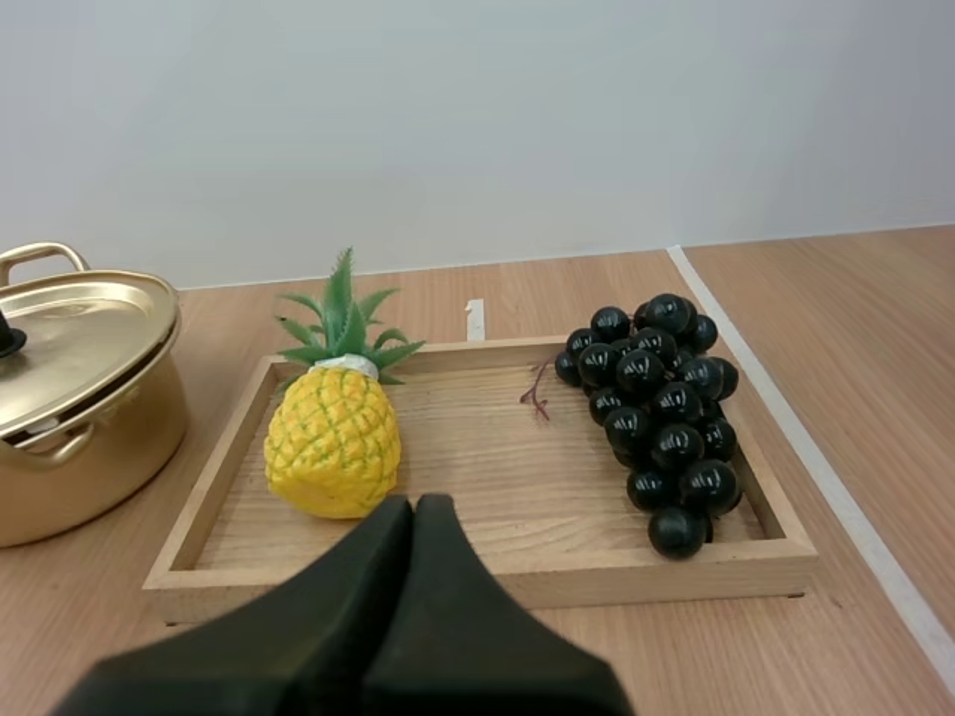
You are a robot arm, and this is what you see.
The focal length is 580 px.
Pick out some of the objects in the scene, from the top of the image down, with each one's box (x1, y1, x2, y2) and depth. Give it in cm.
gold metal pot: [0, 243, 187, 546]; 25.6 cm
yellow toy pineapple: [264, 249, 424, 519]; 23.5 cm
black grape bunch: [554, 294, 742, 559]; 25.5 cm
wooden tray: [145, 337, 816, 624]; 26.6 cm

